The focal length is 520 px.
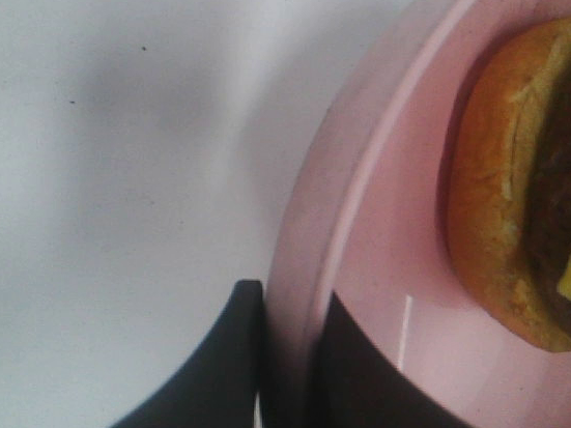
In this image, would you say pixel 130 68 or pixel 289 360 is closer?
pixel 289 360

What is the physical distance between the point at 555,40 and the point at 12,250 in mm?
159

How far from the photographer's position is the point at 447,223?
0.482 feet

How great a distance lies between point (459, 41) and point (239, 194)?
0.09 meters

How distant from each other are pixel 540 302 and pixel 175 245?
11.3cm

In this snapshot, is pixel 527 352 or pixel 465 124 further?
pixel 527 352

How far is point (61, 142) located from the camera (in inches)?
6.12

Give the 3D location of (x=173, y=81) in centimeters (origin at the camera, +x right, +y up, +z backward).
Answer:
(-3.7, 4.4, -17.0)

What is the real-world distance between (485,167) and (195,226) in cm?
9.8

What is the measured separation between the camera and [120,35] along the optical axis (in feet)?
0.52

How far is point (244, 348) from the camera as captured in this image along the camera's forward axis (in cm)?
8.7

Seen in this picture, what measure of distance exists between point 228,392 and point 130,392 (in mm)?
123

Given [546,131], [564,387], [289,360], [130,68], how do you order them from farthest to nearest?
1. [564,387]
2. [130,68]
3. [546,131]
4. [289,360]

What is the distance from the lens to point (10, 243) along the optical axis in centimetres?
15.3

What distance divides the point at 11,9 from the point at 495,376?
7.16 inches

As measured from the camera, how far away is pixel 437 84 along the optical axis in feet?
0.45

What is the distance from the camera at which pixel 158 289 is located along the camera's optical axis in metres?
0.18

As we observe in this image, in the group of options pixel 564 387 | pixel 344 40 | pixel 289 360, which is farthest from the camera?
pixel 344 40

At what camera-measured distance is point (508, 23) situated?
0.454 ft

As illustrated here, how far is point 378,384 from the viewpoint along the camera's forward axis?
7.8 centimetres

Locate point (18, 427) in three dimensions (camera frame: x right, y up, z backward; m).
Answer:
(-0.082, -0.066, -0.164)

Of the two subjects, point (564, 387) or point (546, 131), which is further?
point (564, 387)

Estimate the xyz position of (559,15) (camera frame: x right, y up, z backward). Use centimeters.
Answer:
(7.6, 5.5, -14.3)
